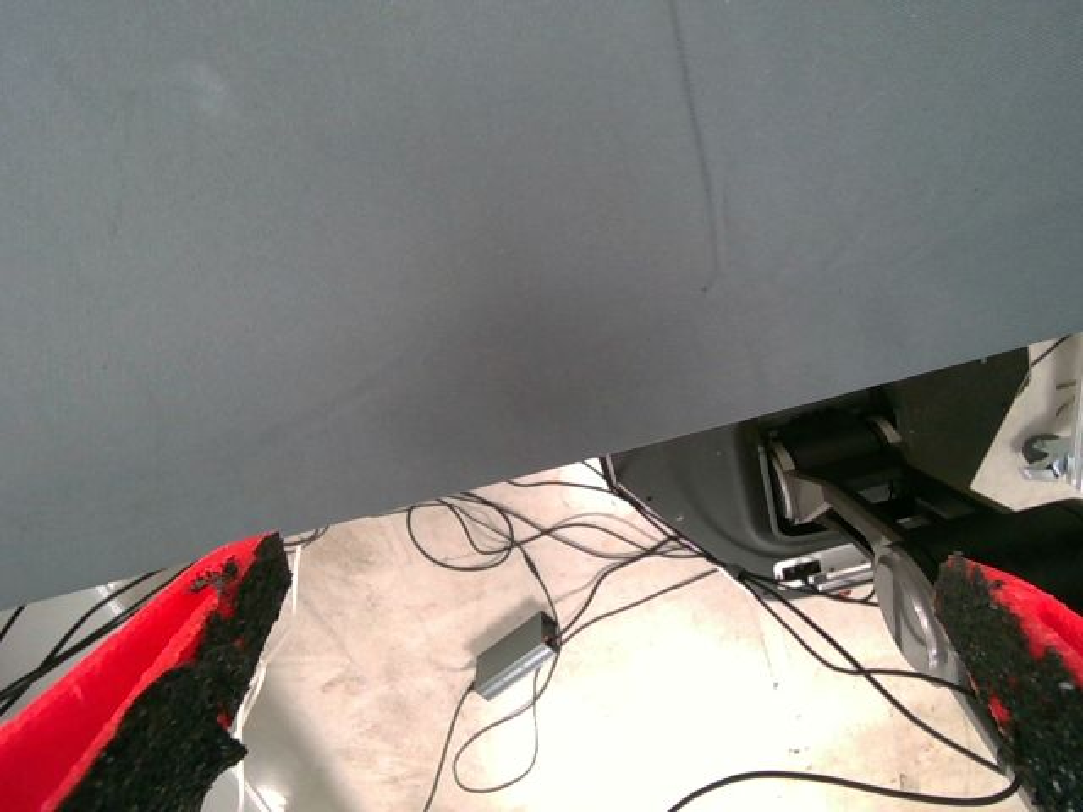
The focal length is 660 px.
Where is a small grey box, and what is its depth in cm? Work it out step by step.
Pixel: (520, 652)
Endpoints: (502, 638), (527, 674)
Apparent size = √((527 - 502)² + (674 - 638)²) = 44 px
Physical size ≈ 11.0 cm
Depth = focal length × physical size / apparent size = 660 × 11.0 / 44 = 165.0 cm
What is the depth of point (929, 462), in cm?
103.7
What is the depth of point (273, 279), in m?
0.276
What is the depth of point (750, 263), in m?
0.283
